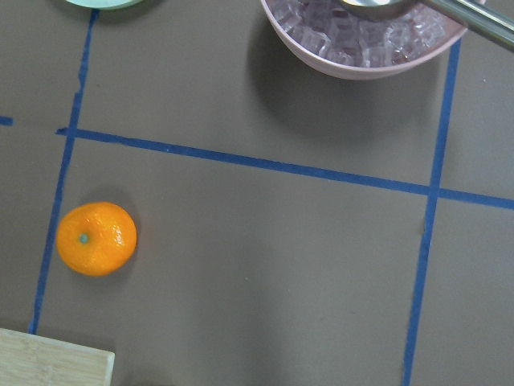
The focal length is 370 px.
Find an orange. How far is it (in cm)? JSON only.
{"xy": [97, 235], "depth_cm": 35.7}
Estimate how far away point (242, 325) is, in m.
0.397
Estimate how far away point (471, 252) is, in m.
0.385
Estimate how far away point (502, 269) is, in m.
0.382
